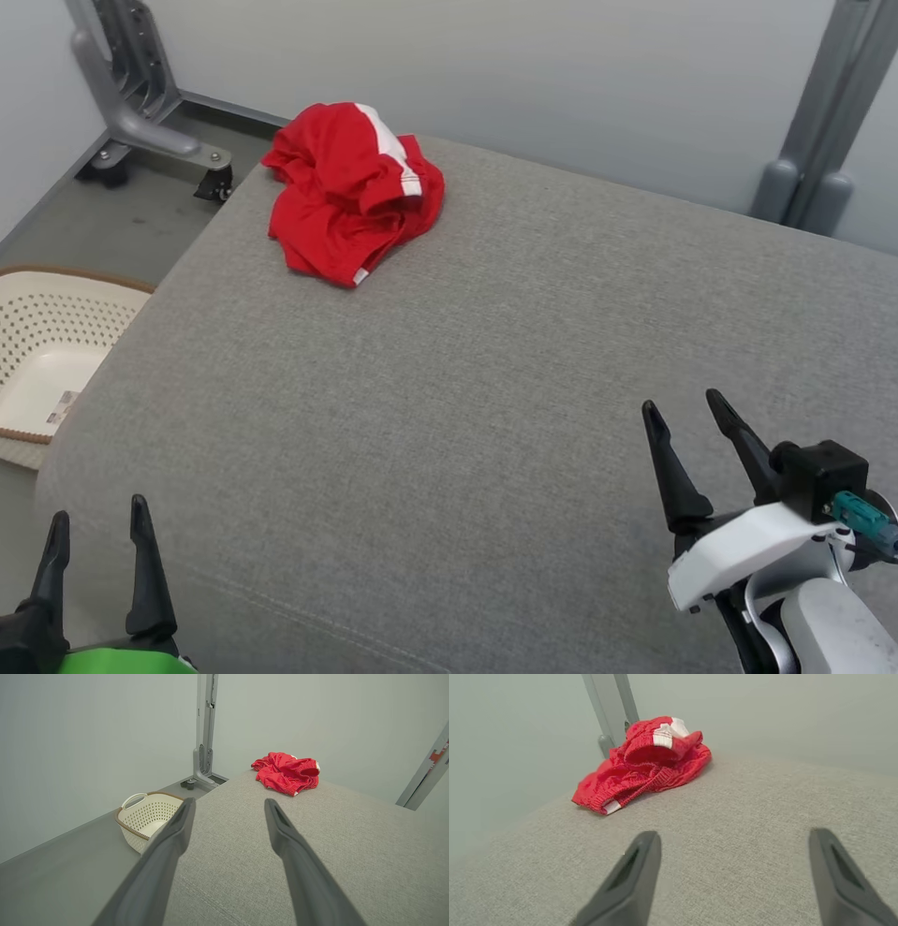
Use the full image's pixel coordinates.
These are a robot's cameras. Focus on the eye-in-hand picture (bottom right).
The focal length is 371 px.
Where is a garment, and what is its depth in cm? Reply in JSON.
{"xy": [646, 763], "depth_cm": 44.0}
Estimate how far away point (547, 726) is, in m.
0.982
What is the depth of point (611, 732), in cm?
114.1
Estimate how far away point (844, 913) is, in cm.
8.2
